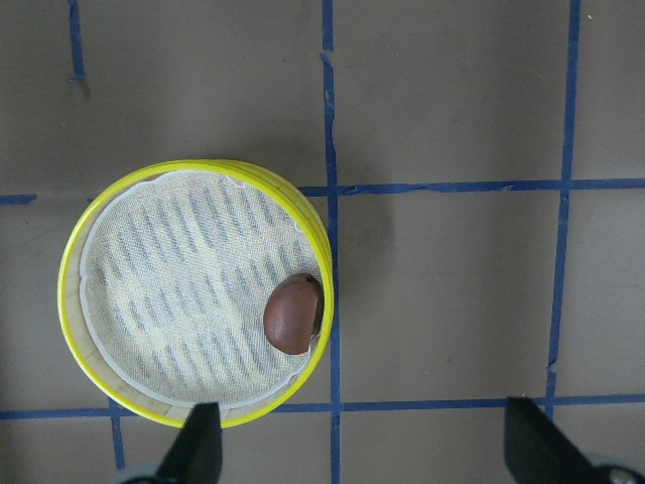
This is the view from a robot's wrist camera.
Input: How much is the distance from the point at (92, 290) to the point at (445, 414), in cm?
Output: My estimate is 38.8 centimetres.
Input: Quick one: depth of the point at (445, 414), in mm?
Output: I'd estimate 521 millimetres.
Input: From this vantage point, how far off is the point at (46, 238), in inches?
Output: About 19.0 inches.
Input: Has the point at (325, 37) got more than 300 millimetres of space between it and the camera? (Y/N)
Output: Y
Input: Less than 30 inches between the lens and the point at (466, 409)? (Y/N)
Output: Y
